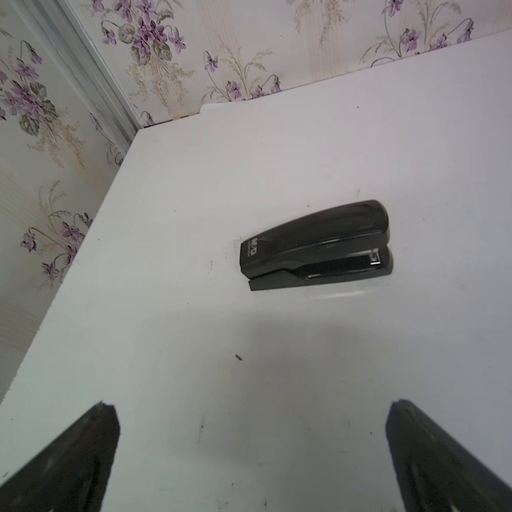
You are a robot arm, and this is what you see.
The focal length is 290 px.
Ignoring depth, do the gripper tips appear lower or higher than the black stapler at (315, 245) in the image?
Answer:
In the image, the gripper tips appear lower than the black stapler at (315, 245).
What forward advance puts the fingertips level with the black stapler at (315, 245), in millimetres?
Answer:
Around 105 mm to go.
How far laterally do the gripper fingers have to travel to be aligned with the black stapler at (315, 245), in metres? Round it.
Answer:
Just about 0.04 m right.
